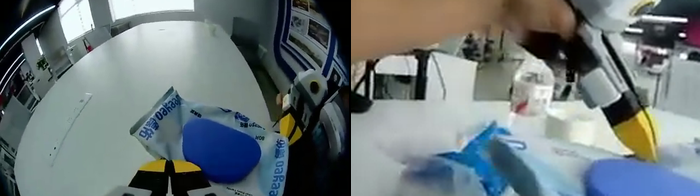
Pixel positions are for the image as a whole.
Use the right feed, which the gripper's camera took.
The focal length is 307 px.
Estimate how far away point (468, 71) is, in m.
2.271
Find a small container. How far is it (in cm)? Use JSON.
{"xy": [536, 89], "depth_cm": 45.3}
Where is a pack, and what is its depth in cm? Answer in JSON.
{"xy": [653, 190], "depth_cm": 19.5}
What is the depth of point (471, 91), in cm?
230.5
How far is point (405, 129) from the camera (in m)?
0.490
